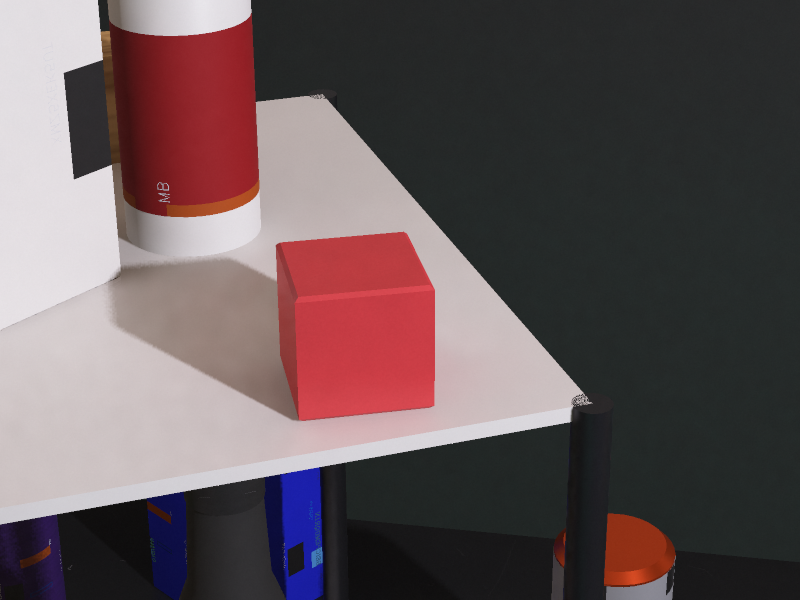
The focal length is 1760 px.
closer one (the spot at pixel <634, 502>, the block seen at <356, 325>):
block seen at <356, 325>
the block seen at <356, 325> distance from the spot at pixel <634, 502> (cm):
89.9
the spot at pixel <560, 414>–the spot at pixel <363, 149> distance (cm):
21.7
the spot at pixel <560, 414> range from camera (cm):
51.5
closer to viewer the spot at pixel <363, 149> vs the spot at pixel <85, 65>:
spot at pixel <85, 65>
